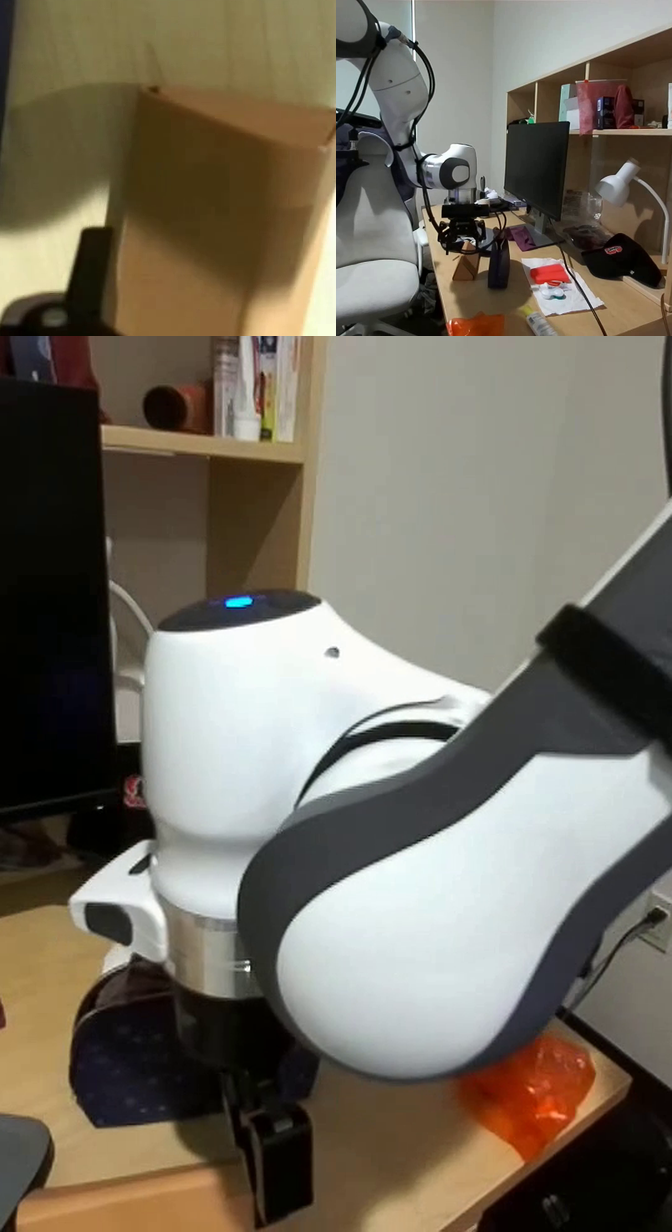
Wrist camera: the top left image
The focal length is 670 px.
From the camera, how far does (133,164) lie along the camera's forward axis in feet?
0.717

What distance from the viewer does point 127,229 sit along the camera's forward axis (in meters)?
0.223

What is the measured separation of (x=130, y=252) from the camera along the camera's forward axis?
223mm

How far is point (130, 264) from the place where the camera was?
0.733ft

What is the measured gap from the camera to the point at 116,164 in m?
0.238

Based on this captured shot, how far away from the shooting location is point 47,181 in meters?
0.240

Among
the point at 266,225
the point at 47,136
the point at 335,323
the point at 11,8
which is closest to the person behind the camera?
the point at 266,225

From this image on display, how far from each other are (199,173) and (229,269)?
0.030m

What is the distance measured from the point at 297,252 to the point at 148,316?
0.057 m

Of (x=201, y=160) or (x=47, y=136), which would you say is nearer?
(x=201, y=160)

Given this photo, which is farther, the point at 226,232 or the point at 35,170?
the point at 35,170

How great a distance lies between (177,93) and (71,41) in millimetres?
40

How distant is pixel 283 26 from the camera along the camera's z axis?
0.225 m

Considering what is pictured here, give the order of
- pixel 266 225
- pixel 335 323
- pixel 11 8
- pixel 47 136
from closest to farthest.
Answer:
pixel 266 225 < pixel 11 8 < pixel 47 136 < pixel 335 323

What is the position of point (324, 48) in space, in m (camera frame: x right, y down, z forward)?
(0.053, -0.040, 0.227)

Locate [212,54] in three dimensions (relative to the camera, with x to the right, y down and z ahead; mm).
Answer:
(15, -38, 227)

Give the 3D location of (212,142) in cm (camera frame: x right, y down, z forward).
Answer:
(1.3, -0.7, 19.4)

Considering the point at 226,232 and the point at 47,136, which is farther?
the point at 47,136

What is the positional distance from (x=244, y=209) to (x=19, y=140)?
8.9cm

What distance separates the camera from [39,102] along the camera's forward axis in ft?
0.761

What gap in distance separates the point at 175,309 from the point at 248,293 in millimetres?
29

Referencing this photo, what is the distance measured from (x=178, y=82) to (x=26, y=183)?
2.57 inches

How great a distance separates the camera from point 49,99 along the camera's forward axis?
0.231 m
